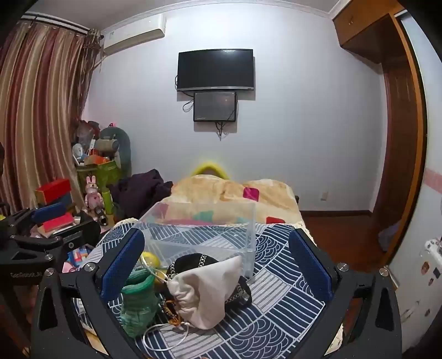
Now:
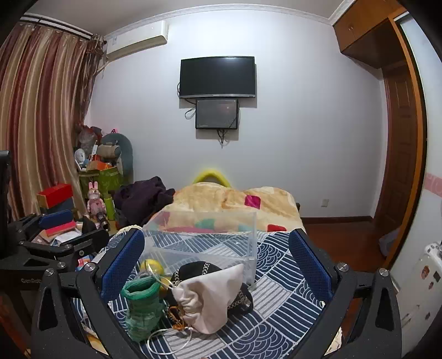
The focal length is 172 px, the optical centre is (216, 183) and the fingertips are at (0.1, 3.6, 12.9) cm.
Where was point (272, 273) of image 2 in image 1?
[271, 266]
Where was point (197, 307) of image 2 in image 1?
[194, 301]
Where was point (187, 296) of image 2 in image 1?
[182, 289]
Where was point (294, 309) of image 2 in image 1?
[294, 303]
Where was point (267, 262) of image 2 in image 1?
[266, 254]
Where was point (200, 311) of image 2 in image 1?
[197, 306]
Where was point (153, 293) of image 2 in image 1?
[147, 286]
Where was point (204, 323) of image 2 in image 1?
[200, 318]
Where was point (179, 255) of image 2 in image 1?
[177, 248]
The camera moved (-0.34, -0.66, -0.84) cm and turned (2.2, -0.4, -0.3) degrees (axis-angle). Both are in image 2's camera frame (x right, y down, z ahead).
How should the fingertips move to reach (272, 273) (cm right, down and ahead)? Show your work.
Same point in image 1: (271, 266)
Lens distortion: too large to triangulate
Depth by eye ≈ 29.4 cm
Right of the camera ≈ 11.3 cm
Down from the camera ≈ 17.9 cm
From the fingertips = (right, down, depth) - fingertips = (11.3, 17.9, 29.4) - (0.1, 3.6, 12.9) = (11.2, 14.3, 16.5) cm
Between the fingers? no
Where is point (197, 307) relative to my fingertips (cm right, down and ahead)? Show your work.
Same point in image 1: (194, 301)
Lens distortion: too large to triangulate
Depth by eye ≈ 18.0 cm
Right of the camera ≈ -2.4 cm
Down from the camera ≈ 16.3 cm
From the fingertips = (right, down, depth) - fingertips = (-2.4, 16.3, 18.0) - (0.1, 3.6, 12.9) = (-2.5, 12.7, 5.1) cm
Between the fingers? no
